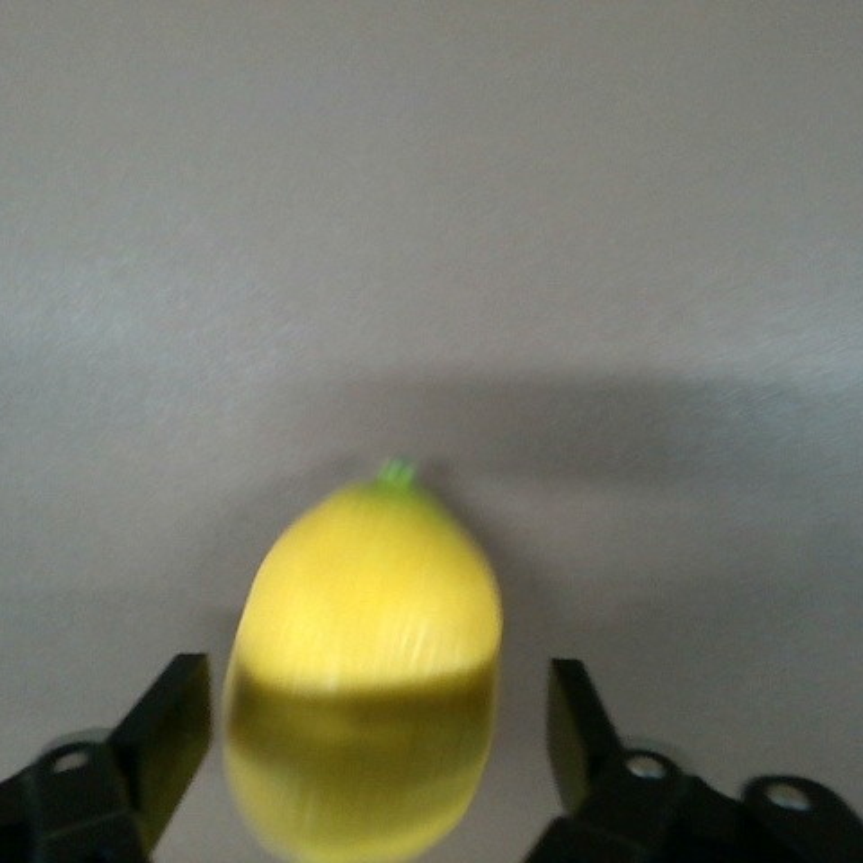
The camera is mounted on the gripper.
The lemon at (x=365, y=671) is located 23 millimetres from the end effector's fingertips.
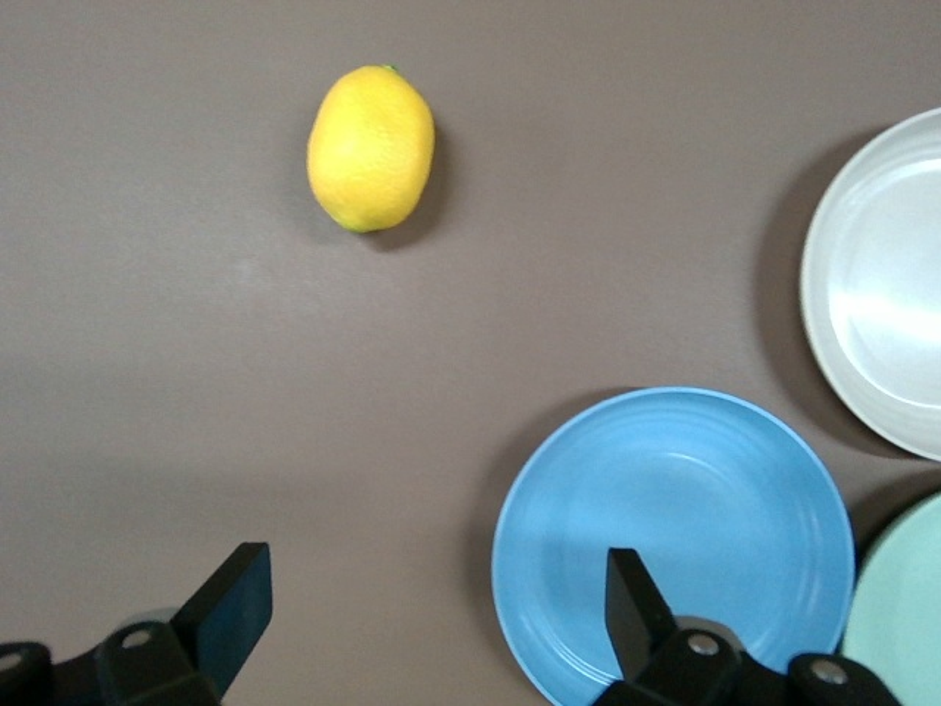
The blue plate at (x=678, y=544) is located 211 millimetres from the end effector's fingertips.
